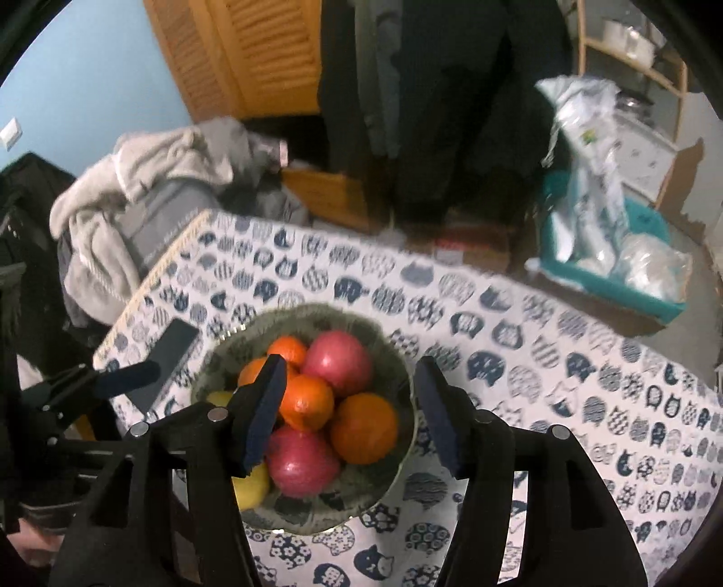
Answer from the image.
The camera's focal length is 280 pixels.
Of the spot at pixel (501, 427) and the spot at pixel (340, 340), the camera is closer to the spot at pixel (501, 427).
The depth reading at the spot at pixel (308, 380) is 22.2 centimeters.
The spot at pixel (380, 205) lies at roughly 83.4 centimeters from the camera.
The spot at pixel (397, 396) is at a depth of 24.2 centimeters.
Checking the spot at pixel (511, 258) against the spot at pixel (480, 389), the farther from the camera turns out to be the spot at pixel (511, 258).
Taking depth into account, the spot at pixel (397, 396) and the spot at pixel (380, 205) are 69.6 centimeters apart.
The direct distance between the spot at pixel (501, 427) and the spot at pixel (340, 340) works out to 20.0 centimeters.
